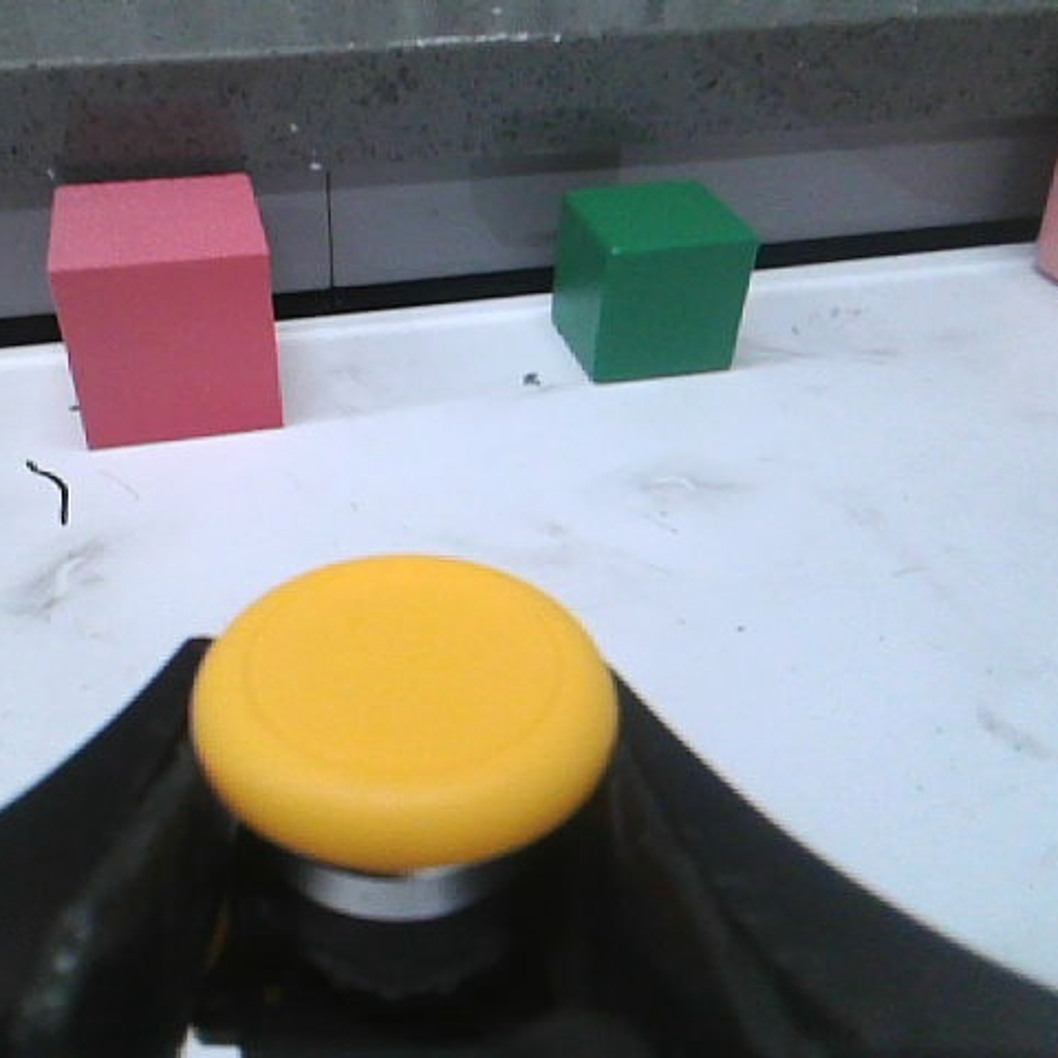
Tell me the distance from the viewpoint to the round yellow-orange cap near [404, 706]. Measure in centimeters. About 9.3 cm.
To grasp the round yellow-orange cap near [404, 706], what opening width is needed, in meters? About 0.037 m.
